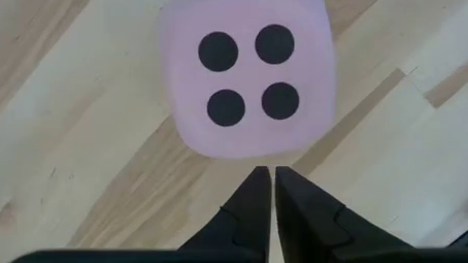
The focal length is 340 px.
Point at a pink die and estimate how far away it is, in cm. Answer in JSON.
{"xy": [245, 33], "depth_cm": 14.4}
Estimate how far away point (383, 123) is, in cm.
23.9
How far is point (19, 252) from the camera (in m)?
0.26
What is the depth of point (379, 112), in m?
0.24
